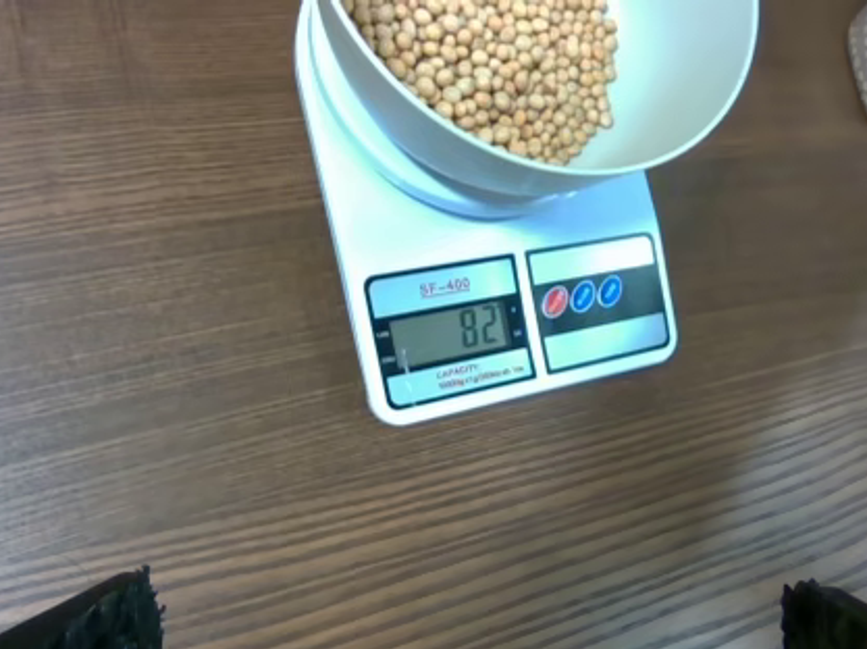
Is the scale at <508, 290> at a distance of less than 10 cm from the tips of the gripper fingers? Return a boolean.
false

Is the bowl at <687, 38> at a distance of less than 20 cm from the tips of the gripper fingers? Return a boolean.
false

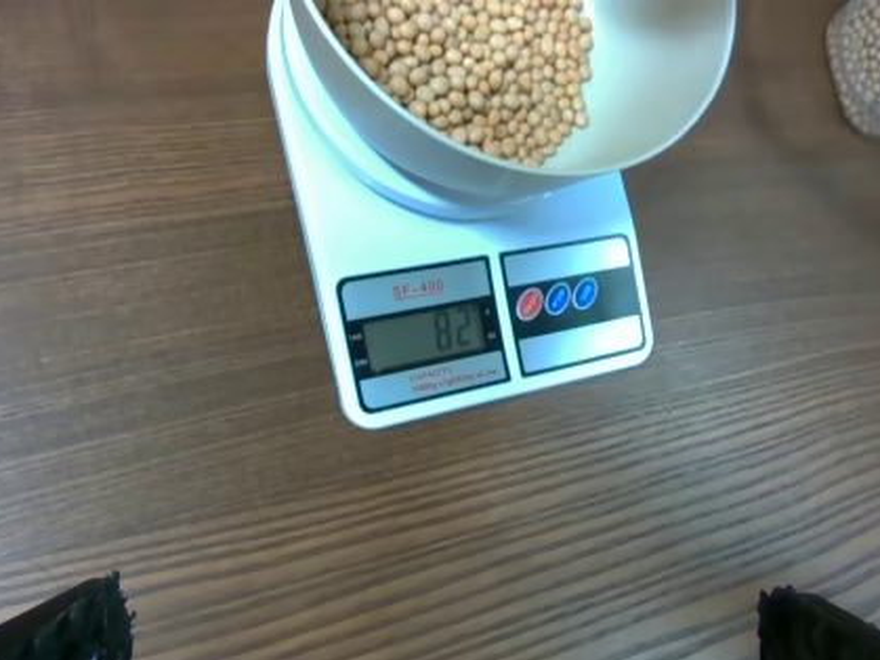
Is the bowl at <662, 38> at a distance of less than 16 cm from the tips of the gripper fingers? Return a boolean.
false

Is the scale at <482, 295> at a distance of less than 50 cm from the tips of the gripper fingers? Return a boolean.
true

